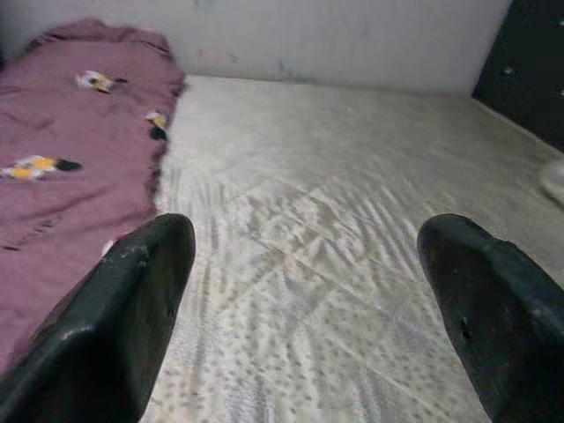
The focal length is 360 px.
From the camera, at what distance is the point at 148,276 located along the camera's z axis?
2.77 inches

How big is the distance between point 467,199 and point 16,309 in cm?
88.0

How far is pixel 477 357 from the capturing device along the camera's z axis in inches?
2.93

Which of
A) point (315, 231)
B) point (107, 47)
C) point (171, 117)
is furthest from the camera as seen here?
point (107, 47)

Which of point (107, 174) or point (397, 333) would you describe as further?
point (107, 174)

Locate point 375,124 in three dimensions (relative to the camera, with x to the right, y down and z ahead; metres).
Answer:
(0.298, -0.281, 1.164)

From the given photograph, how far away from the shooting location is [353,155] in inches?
37.81

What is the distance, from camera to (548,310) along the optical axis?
0.190ft

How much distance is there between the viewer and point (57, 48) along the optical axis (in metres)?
1.110

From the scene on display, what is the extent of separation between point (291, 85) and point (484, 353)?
1418mm

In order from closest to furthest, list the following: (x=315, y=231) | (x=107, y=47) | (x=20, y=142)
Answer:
1. (x=315, y=231)
2. (x=20, y=142)
3. (x=107, y=47)

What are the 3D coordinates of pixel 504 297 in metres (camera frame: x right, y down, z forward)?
(0.040, 0.016, 0.065)

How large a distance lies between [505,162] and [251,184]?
2.554 feet

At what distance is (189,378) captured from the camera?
424 millimetres

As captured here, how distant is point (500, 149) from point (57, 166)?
1.222 meters

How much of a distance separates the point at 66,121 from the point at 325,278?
73.7 cm

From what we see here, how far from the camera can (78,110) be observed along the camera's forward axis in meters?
0.909

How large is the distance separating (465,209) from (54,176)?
2.844 feet

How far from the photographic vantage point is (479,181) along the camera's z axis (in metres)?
0.935

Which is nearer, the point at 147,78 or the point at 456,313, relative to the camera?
the point at 456,313

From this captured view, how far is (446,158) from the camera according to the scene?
1.020 m

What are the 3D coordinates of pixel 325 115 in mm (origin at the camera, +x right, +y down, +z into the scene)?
(136, -317, 1182)

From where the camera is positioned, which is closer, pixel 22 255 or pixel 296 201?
pixel 22 255
